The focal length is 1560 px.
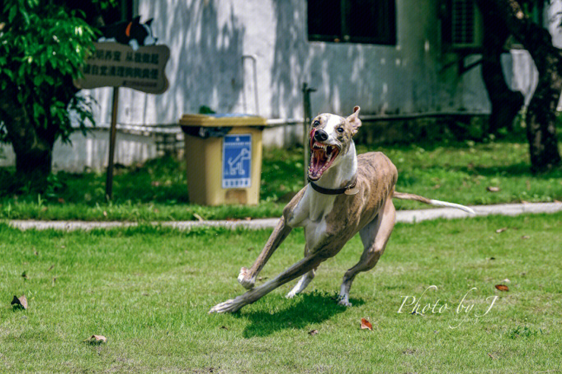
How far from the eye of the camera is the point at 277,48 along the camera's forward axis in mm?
28853

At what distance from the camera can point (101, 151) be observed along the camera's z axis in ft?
81.1

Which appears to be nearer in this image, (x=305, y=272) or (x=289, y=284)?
(x=305, y=272)

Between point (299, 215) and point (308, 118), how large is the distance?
9.47 meters

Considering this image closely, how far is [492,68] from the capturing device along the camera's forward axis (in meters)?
34.9

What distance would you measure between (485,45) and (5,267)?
23.0m

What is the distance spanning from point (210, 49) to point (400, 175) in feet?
14.2

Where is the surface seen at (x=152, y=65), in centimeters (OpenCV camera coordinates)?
(-158, -150, 1914)

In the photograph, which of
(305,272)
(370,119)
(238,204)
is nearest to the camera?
(305,272)

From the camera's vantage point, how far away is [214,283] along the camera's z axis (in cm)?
1265

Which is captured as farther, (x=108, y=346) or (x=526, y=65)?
(x=526, y=65)

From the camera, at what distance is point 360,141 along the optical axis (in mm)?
32014

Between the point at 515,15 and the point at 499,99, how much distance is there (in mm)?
10518

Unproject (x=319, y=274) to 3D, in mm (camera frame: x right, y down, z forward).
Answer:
(336, 764, 13670)

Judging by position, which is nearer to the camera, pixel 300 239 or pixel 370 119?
pixel 300 239

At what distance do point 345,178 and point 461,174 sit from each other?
51.6 ft

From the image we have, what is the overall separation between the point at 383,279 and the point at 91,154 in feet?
39.7

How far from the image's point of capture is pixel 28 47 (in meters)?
16.8

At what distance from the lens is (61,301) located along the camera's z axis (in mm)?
11184

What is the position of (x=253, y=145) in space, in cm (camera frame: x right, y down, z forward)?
(-35, -53, 1973)

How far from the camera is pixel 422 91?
34.4 m

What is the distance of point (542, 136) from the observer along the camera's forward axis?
980 inches

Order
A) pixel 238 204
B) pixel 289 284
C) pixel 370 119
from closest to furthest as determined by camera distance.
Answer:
pixel 289 284
pixel 238 204
pixel 370 119
